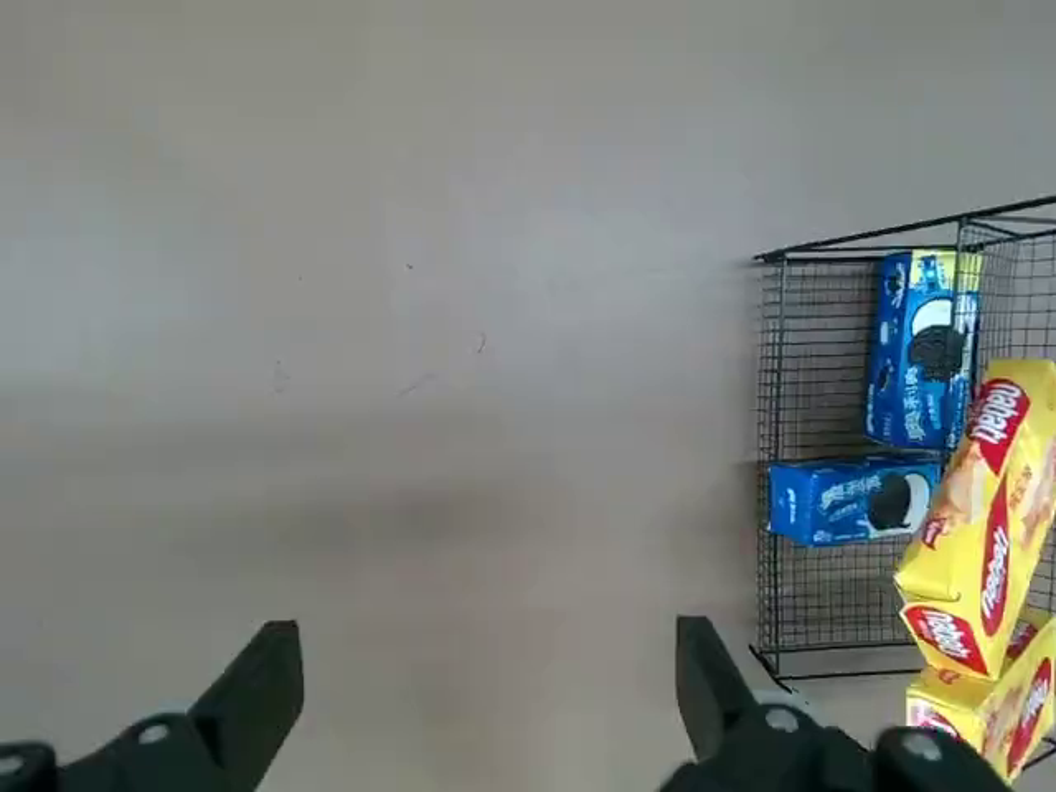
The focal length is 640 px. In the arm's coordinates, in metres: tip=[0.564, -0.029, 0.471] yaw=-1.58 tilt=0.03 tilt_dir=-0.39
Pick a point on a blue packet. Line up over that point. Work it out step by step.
Blue packet: at (827, 502)
Going straight down, the gripper lands at: (518, 412)
Offset right in the picture ≈ 0.253 m
Offset up in the picture ≈ -0.064 m
Picture right, in the arm's axes = (cos(yaw), sin(yaw)) = (cos(-1.58), sin(-1.58)) = (-0.009, -1.000)
Picture up, in the arm's axes = (-sin(yaw), cos(yaw)) = (1.000, -0.009)
Move = offset right · picture right + offset up · picture up = 0.253 · (-0.009, -1.000) + (-0.064) · (1.000, -0.009) = (-0.066, -0.252) m
Goal = tip + move = (0.564, -0.029) + (-0.066, -0.252) = (0.498, -0.281) m
Distance to move = √((-0.066)² + (-0.252)²) = 0.260 m
Already lined up (within 0.02 m)? 0.260 ≥ 0.02, so no
